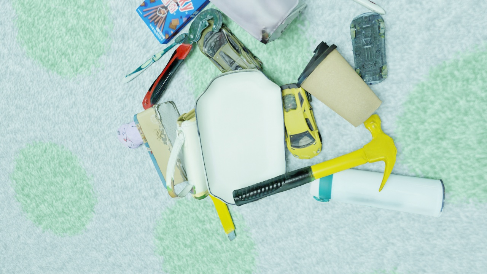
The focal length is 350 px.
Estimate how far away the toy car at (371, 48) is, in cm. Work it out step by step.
Opposite edges: (366, 13), (372, 84)
Physical span parallel to the image plane ≈ 12.2 cm
Span in pixels = √((372 − 366)² + (84 − 13)²) = 71 px
Distance = focal length × physical span ÷ span in pixels = 350 × 12.2 ÷ 71 = 60.1 cm
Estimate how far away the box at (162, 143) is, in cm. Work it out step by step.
Opposite edges: (151, 107), (184, 181)
Physical span parallel to the image plane ≈ 17.0 cm
Span in pixels = √((184 − 151)² + (181 − 107)²) = 81 px
Distance = focal length × physical span ÷ span in pixels = 350 × 17.0 ÷ 81 = 73.5 cm
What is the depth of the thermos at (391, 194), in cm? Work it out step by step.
Opposite edges: (311, 182), (444, 200)
Physical span parallel to the image plane ≈ 24.6 cm
Span in pixels = √((444 − 311)² + (200 − 182)²) = 134 px
Distance = focal length × physical span ÷ span in pixels = 350 × 24.6 ÷ 134 = 64.3 cm
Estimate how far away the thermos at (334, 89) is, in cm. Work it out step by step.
Opposite edges: (310, 59), (377, 108)
Physical span parallel to the image plane ≈ 14.1 cm
Span in pixels = √((377 − 310)² + (108 − 59)²) = 83 px
Distance = focal length × physical span ÷ span in pixels = 350 × 14.1 ÷ 83 = 59.5 cm
